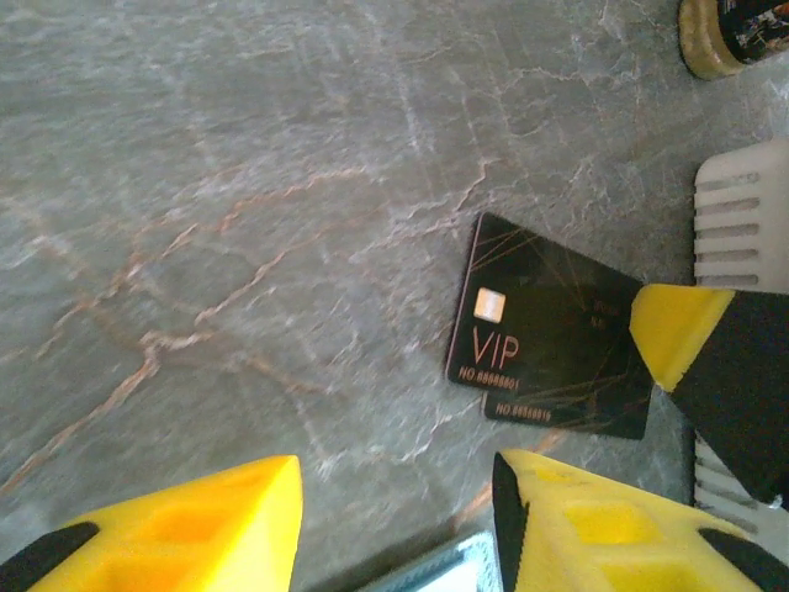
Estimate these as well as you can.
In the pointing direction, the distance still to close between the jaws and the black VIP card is 72 millimetres.
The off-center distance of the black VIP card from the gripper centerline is 49 millimetres right.
